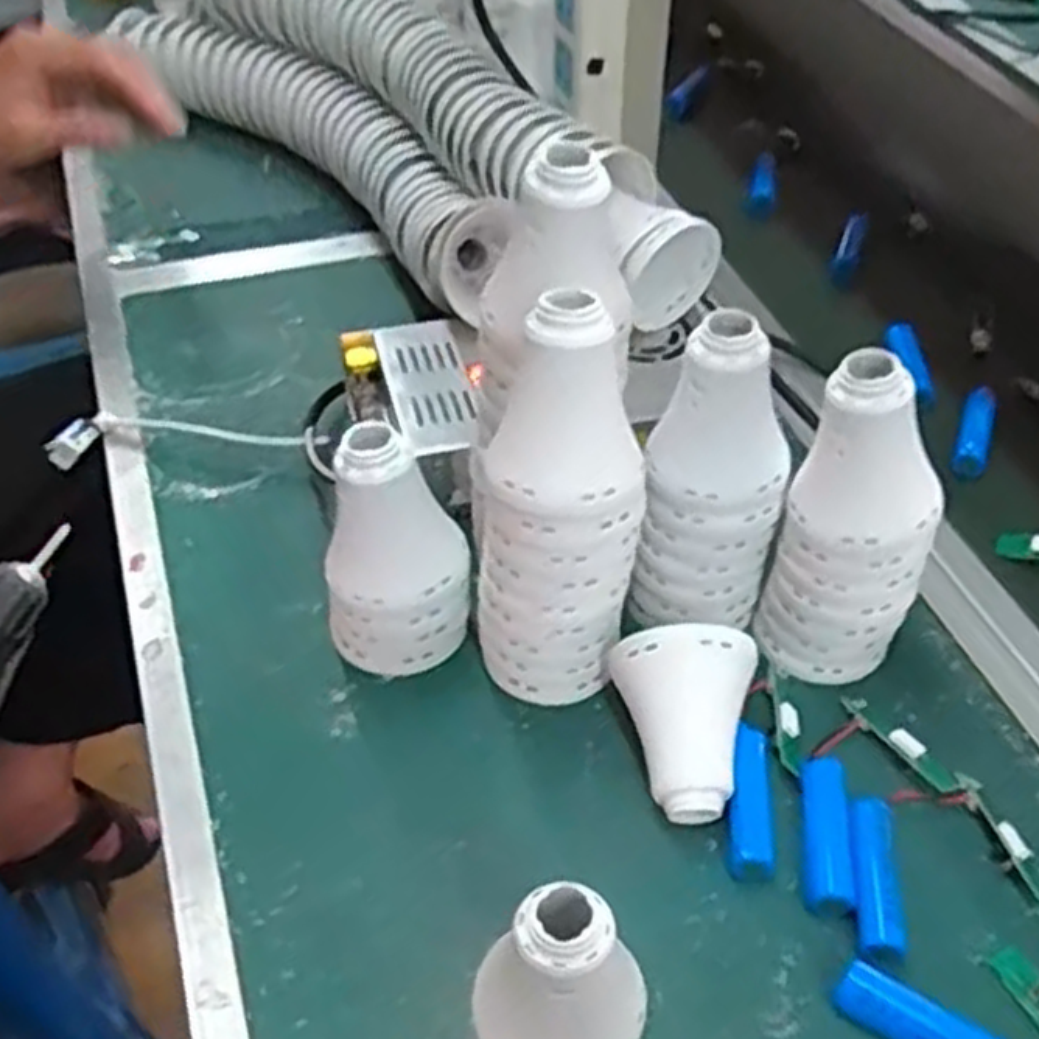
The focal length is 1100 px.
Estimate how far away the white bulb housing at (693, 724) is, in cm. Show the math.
Edges: (683, 623), (683, 825)
Real span ≈ 8.6 cm
Span in the image = 825 - 623 = 202 px
Distance from the camera = focal length * real span / span in the image = 1100 * 8.6 / 202 = 46.8 cm
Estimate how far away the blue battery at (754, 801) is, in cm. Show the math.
Edges: (751, 725), (751, 880)
Real span ≈ 6.6 cm
Span in the image = 880 - 725 = 155 px
Distance from the camera = focal length * real span / span in the image = 1100 * 6.6 / 155 = 46.8 cm
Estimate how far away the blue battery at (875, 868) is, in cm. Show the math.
Edges: (866, 797), (883, 957)
Real span ≈ 6.6 cm
Span in the image = sqrt((883 - 866)^2 + (957 - 797)^2) = 161 px
Distance from the camera = focal length * real span / span in the image = 1100 * 6.6 / 161 = 45.1 cm
